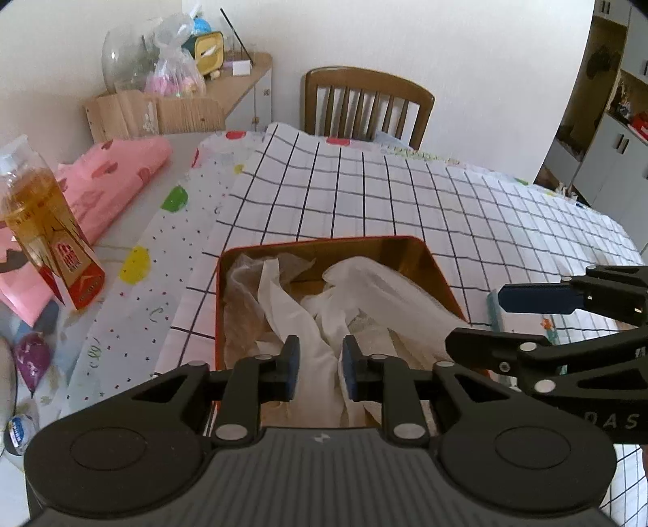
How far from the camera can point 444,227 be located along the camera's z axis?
38.2cm

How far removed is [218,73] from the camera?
716 mm

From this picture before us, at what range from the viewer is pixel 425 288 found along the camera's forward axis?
10.34 inches

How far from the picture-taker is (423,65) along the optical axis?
35.09 inches

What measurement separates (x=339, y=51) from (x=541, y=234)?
914 millimetres

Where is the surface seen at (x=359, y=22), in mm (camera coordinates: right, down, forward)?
(130, -860, 785)

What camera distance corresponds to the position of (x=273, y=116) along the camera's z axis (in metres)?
1.080

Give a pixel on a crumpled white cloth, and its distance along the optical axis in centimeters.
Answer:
(284, 296), 23.1 centimeters

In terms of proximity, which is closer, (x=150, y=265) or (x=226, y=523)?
(x=226, y=523)

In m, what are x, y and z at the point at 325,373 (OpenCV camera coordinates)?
(0.003, 0.067, 0.191)

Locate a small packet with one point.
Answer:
[496,308]

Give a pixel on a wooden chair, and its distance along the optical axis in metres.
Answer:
(365, 106), 0.999 metres

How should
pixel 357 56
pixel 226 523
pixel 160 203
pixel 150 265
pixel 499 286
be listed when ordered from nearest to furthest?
pixel 226 523 < pixel 150 265 < pixel 499 286 < pixel 160 203 < pixel 357 56

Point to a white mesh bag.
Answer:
(385,288)

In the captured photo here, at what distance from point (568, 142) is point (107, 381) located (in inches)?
130.00

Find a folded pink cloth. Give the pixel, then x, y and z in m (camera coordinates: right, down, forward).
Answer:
[118, 178], at (-0.306, -0.138, 0.367)

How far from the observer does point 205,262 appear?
305 millimetres

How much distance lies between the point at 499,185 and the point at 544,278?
224mm

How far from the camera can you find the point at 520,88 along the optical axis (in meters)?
0.879

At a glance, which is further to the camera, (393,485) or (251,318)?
(251,318)

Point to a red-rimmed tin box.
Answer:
(324, 241)

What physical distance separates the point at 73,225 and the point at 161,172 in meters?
0.227

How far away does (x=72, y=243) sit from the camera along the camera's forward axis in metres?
0.215
